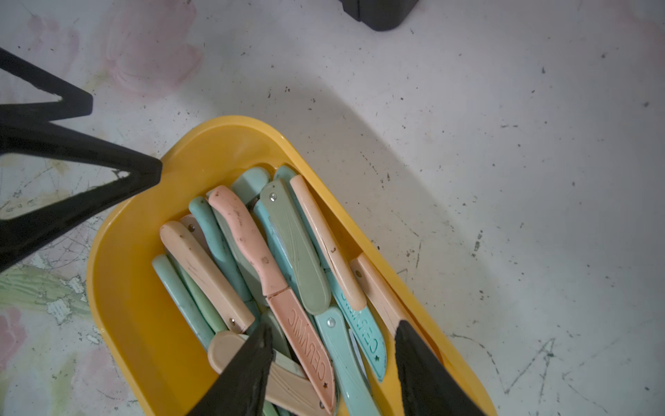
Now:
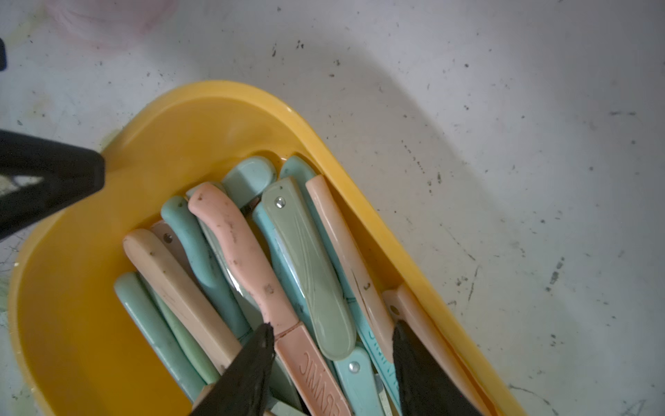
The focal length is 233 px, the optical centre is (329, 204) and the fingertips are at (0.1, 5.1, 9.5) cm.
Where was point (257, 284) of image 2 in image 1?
[257, 256]
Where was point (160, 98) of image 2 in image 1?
[196, 127]
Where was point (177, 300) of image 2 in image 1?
[198, 269]
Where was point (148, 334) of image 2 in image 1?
[175, 298]
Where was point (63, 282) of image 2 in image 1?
[121, 255]
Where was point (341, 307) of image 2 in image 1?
[319, 274]
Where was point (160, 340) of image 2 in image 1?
[184, 303]
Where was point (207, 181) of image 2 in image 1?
[221, 185]
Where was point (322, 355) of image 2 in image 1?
[305, 311]
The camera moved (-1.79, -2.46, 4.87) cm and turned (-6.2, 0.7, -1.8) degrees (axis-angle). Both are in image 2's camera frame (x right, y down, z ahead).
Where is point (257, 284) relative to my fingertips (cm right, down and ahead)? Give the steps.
Same point in image 1: (257, 256)
Lens distortion: small
Corrected for the turn = (257, 256) rotated by (6.2, -0.7, 1.8) degrees = (254, 228)
Shift in y = 228 - 284 = -56 px
Pixels from centre = 228 - 204 = 24 px
Depth = (focal length * move down - pixels from centre * move ahead) / shift = (233 * (-2.46) - 24 * 4.87) / (-56) = (-573.18 - 116.88) / (-56) = -690.06 / (-56) = 12.3 cm
Right of the camera: about -3.8 cm
Down from the camera: about 3.9 cm
Offset = (right, down, depth) - fingertips = (-3.8, 3.9, 12.3) - (0.1, 5.1, 9.5) = (-3.9, -1.2, 2.8) cm
Would closing now pinch that exact spot? no
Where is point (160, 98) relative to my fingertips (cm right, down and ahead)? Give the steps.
Same point in image 1: (196, 127)
Lens distortion: small
Corrected for the turn = (196, 127) rotated by (6.2, -0.7, 1.8) degrees = (189, 93)
Shift in x = 189 - 160 = 29 px
Pixels from centre = 189 - 329 = -140 px
Depth = (focal length * move right - pixels from centre * move ahead) / shift = (233 * (-1.79) - (-140) * 4.87) / 29 = (-417.07 - (-681.8)) / 29 = 264.73 / 29 = 9.1 cm
Right of the camera: about -6.6 cm
Down from the camera: about -3.9 cm
Offset = (right, down, depth) - fingertips = (-6.6, -3.9, 9.1) - (0.1, 5.1, 9.5) = (-6.7, -9.0, -0.4) cm
Would closing now pinch that exact spot? no
